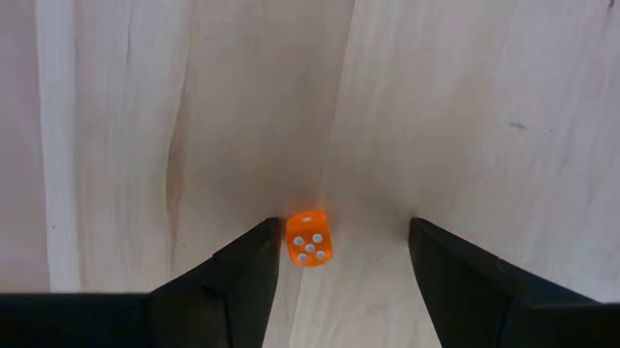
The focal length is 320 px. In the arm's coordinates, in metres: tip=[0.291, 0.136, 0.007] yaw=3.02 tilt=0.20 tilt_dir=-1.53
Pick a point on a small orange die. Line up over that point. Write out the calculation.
Small orange die: pixel (309, 238)
Spot straight below the gripper: (341, 232)
Offset right in the picture: about -0.010 m
Offset up in the picture: about 0.001 m
Picture right, in the arm's axes = (cos(yaw), sin(yaw)) = (cos(3.02), sin(3.02)) = (-0.993, 0.121)
Picture up, in the arm's axes = (-sin(yaw), cos(yaw)) = (-0.121, -0.993)
Move = offset right * picture right + offset up * picture up = -0.010 * (-0.993, 0.121) + 0.001 * (-0.121, -0.993) = (0.010, -0.002) m
New position = tip + move = (0.291, 0.136) + (0.010, -0.002) = (0.301, 0.134) m
Length of the move = sqrt(0.010^2 + (-0.002)^2) = 0.010 m
Lined up before moving (within 0.02 m)? 0.010 < 0.02, so yes
